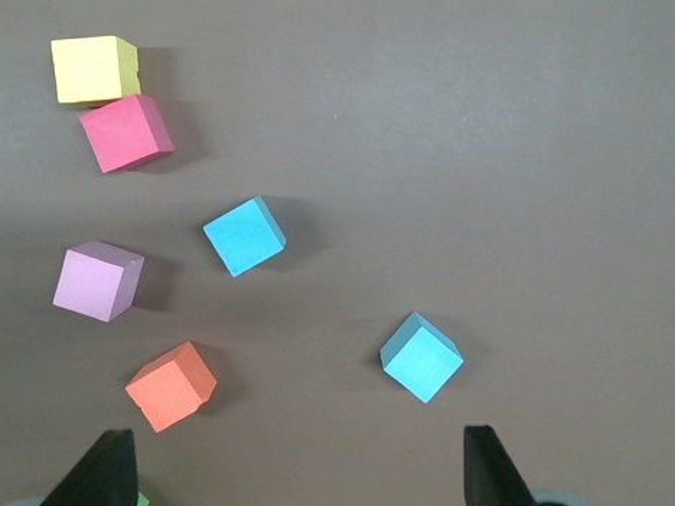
Say the depth of the yellow cube. Measure in metres. Reply in plain English.
=> Around 0.534 m.
What's the grasp width for the pink block at [127, 134] in metres? Reply in plain English.
=> 0.073 m, roughly.
will need to grip the yellow cube, how wide is it
Measure in metres. Reply in plain English.
=> roughly 0.076 m
is the orange block at [169, 388] thinner than 0.03 m across
=> Nope.
